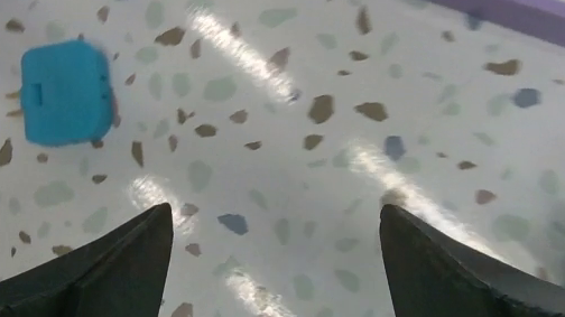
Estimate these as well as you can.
- Is the blue plug neither left of the centre nor in the exact middle of the photo?
- no
- If the robot kept only the left half of the image, would the blue plug still be visible?
- yes
